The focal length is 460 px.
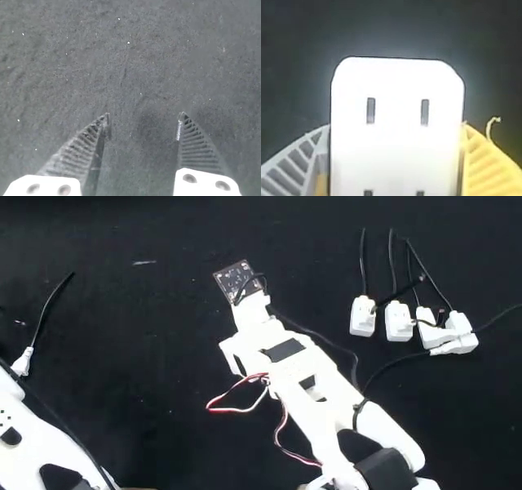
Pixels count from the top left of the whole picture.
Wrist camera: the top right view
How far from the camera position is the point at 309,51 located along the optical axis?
0.122m

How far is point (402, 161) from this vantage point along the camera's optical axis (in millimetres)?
116

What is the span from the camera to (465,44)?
0.120 m

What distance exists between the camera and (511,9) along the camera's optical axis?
0.383 ft

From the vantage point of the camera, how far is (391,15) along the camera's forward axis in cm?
11.8

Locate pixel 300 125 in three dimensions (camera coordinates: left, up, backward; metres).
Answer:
(0.025, -0.008, -0.129)

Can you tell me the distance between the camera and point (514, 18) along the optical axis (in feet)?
0.385

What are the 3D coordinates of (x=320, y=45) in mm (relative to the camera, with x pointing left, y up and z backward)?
(19, 14, -122)

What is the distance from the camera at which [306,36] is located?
0.398 ft

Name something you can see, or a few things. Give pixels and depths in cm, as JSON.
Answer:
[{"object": "white outlet socket", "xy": [395, 162], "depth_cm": 11.6}]

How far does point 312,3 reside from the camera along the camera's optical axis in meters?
0.119
